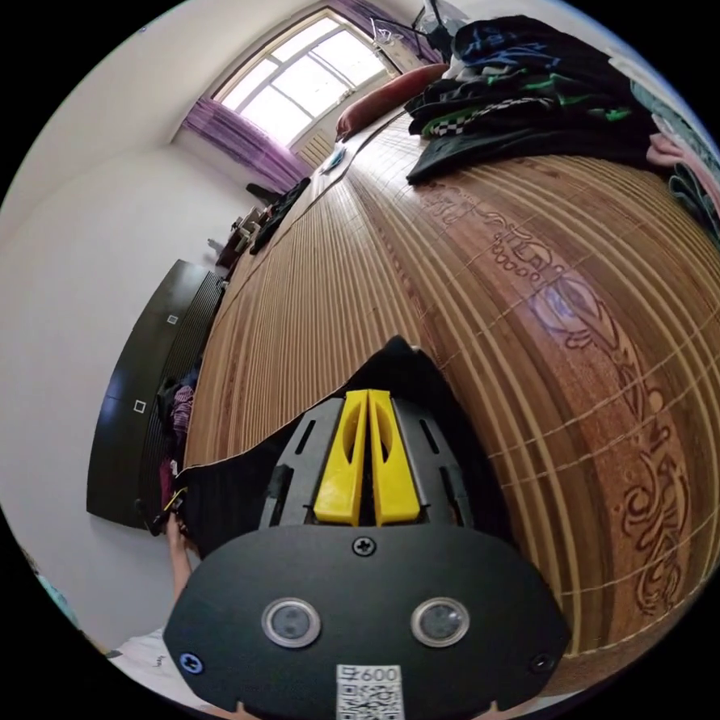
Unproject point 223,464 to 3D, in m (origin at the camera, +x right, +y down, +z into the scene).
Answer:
(-0.348, 0.262, 0.484)

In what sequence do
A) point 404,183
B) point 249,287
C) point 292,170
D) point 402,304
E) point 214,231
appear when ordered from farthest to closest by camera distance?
point 292,170, point 214,231, point 249,287, point 404,183, point 402,304

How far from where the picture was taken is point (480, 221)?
21.1 cm

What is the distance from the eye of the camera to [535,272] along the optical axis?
15.2 centimetres

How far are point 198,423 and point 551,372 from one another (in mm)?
1235

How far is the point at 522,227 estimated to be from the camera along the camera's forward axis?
0.170 m

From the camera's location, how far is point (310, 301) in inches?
19.20

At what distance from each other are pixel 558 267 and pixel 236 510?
2.095ft

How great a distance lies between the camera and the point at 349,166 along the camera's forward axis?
725 mm

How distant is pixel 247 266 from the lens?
139.0 centimetres

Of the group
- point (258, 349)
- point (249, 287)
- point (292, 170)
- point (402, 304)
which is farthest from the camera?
point (292, 170)

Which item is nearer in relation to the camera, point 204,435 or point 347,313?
point 347,313

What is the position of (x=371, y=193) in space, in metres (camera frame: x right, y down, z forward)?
(0.026, -0.400, 0.467)

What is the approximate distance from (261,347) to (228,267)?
2625mm

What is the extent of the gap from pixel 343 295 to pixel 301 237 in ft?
1.601

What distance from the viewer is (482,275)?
193 mm

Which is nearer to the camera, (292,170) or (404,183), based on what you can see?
(404,183)

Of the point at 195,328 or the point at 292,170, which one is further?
the point at 292,170

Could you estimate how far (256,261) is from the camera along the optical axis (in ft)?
3.901

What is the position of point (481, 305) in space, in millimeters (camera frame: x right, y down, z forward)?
(110, -50, 187)

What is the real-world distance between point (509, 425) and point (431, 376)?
0.078 meters

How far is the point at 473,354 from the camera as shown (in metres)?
0.182

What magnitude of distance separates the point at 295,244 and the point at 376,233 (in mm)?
474
